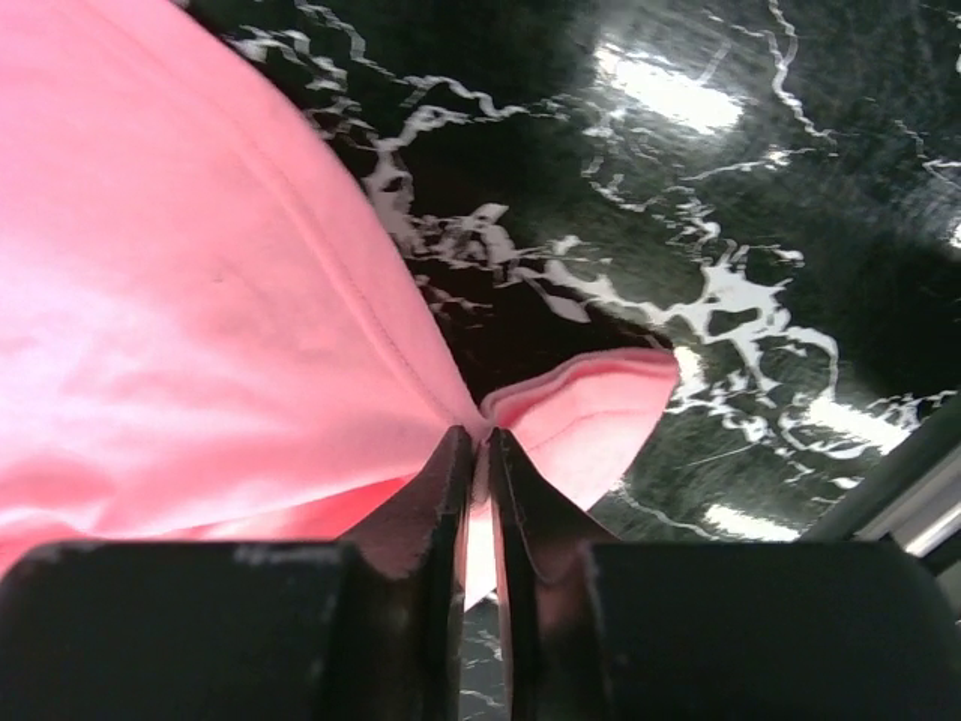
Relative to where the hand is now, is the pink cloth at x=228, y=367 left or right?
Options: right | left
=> left
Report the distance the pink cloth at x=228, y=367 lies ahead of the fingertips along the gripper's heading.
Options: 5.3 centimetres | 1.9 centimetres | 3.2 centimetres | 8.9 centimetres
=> 5.3 centimetres
